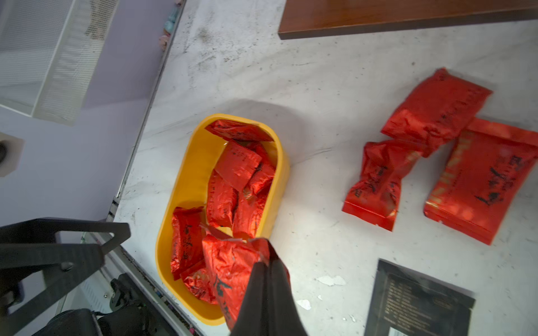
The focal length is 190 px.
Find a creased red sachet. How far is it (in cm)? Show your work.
Pixel: (389, 158)
Edge pixels: (366, 220), (396, 140)
Size in pixels = sqrt((396 - 366)^2 + (220 - 140)^2) = 85 px
Real size ≈ 8.9 cm
Depth = focal length * real size / size in pixels = 190 * 8.9 / 85 = 19.9 cm
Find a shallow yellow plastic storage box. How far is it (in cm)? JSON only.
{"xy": [206, 145], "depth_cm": 31.5}
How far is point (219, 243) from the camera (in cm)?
11.3
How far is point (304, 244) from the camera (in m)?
0.26
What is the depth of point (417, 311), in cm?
19.3
